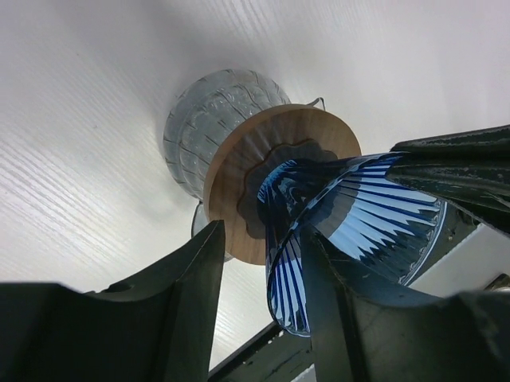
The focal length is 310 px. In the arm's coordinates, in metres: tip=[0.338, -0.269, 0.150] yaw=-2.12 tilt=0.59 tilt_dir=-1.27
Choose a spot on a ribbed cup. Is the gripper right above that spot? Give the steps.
Ribbed cup: pixel (207, 120)
Going straight down, the gripper lands at: (246, 213)
Error right in the picture ≈ -0.001 m
Error up in the picture ≈ 0.036 m
Picture right, in the arm's axes = (cos(yaw), sin(yaw)) = (cos(-2.12), sin(-2.12)) = (-0.522, -0.853)
Picture up, in the arm's axes = (-sin(yaw), cos(yaw)) = (0.853, -0.522)
Move = error right · picture right + error up · picture up = -0.001 · (-0.522, -0.853) + 0.036 · (0.853, -0.522) = (0.031, -0.018) m
Target = tip + move = (0.338, -0.269) + (0.031, -0.018) = (0.369, -0.287) m
Length of the move = √(0.031² + (-0.018)²) = 0.036 m
Lined up (within 0.02 m)? 0.036 ≥ 0.02, so no
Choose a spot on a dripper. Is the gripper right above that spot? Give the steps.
Dripper: pixel (375, 215)
Going straight down, the gripper lands at: (246, 213)
Error right in the picture ≈ 0.062 m
Error up in the picture ≈ -0.002 m
Picture right, in the arm's axes = (cos(yaw), sin(yaw)) = (cos(-2.12), sin(-2.12)) = (-0.522, -0.853)
Picture up, in the arm's axes = (-sin(yaw), cos(yaw)) = (0.853, -0.522)
Move = error right · picture right + error up · picture up = 0.062 · (-0.522, -0.853) + (-0.002) · (0.853, -0.522) = (-0.034, -0.052) m
Target = tip + move = (0.338, -0.269) + (-0.034, -0.052) = (0.304, -0.321) m
Length of the move = √((-0.034)² + (-0.052)²) = 0.062 m
Lined up (within 0.02 m)? 0.062 ≥ 0.02, so no
